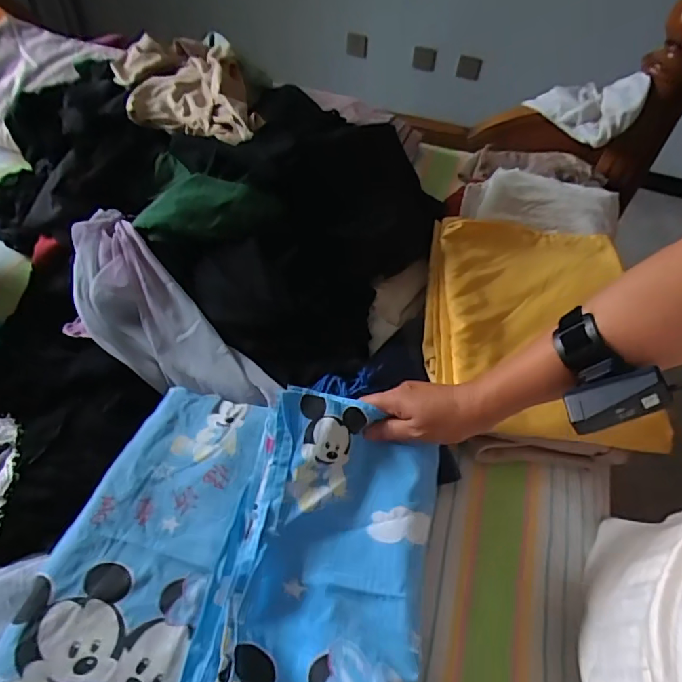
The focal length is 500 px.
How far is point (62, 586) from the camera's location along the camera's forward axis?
0.476 meters

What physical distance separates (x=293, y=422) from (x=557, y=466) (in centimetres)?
39.2

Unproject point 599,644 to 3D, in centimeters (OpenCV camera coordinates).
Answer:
(22.1, 25.9, 42.4)

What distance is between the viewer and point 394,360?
62.5cm

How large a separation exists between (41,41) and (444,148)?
89.1 centimetres

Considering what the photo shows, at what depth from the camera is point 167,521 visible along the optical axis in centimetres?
52.2

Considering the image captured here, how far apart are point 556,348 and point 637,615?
0.708 feet

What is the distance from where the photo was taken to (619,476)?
650 mm

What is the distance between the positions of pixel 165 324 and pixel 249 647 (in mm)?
384

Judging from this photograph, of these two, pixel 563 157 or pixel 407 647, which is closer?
pixel 407 647

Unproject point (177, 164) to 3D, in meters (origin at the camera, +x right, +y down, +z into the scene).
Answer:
(-0.244, -0.263, 0.740)

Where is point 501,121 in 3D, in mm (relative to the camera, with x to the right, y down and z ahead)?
(363, -499, 1126)

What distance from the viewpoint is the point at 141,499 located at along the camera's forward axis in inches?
20.87

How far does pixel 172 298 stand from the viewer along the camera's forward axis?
64.0 centimetres

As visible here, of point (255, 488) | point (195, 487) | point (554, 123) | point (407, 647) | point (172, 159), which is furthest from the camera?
point (554, 123)

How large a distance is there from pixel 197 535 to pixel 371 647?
0.206 metres

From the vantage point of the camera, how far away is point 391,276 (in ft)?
2.489

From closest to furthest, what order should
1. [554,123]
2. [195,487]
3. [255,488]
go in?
[255,488], [195,487], [554,123]

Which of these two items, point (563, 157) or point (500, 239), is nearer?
point (500, 239)

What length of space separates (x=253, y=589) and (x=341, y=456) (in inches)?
5.57

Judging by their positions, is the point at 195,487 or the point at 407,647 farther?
the point at 195,487

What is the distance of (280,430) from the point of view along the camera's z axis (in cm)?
48.7

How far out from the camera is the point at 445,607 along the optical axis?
1.962 ft
